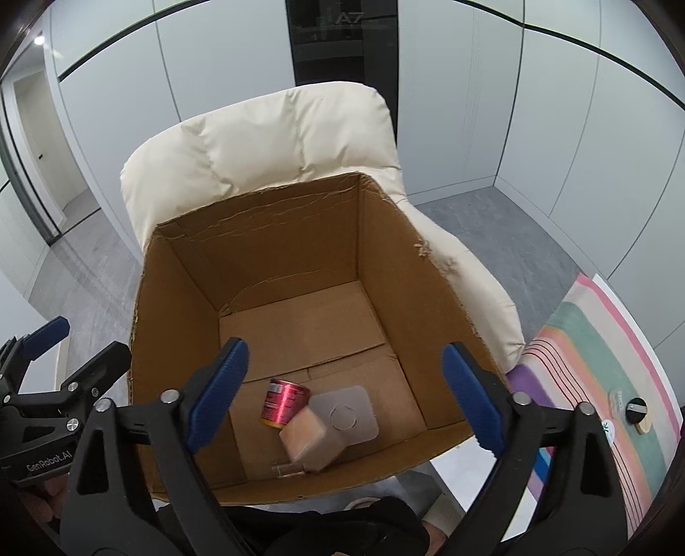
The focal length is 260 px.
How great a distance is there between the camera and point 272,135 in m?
0.41

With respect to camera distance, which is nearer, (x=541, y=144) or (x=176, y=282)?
(x=176, y=282)

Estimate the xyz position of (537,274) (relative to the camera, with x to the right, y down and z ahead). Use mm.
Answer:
(873, 23, 948)

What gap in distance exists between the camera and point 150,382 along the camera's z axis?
0.17m

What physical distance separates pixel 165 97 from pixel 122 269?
1091mm

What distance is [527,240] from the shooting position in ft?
3.54

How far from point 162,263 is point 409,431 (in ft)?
1.26

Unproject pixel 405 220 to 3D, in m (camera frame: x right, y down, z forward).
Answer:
(0.060, -0.046, 0.244)

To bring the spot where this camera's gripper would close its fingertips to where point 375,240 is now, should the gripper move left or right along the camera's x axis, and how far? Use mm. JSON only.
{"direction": "right", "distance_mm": 40}

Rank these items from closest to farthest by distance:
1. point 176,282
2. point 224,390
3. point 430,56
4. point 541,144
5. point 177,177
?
point 224,390
point 176,282
point 177,177
point 430,56
point 541,144

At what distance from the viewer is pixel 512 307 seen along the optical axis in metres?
0.29

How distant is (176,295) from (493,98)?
1.42 m

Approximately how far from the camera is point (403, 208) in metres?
0.44

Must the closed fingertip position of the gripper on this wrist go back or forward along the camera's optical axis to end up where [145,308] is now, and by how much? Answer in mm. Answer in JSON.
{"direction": "forward", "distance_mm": 77}

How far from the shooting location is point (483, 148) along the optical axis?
1141mm

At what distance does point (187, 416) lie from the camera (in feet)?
0.20

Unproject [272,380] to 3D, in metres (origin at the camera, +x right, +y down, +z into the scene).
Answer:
(-0.090, 0.142, 0.309)

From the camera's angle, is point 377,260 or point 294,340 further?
point 294,340

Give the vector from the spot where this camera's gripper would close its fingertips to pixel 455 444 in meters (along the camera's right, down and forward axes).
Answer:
(0.071, 0.076, 0.002)

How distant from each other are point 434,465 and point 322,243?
1.122 ft

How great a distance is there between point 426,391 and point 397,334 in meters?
0.09

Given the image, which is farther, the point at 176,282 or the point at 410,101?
the point at 410,101

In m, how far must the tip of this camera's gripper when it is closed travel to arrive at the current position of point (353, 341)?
0.27

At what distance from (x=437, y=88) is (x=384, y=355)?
3.315ft

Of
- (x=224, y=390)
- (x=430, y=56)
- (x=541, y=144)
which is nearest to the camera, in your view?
(x=224, y=390)

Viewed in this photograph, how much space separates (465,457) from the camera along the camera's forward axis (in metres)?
0.24

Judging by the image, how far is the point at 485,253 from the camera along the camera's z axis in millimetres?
1045
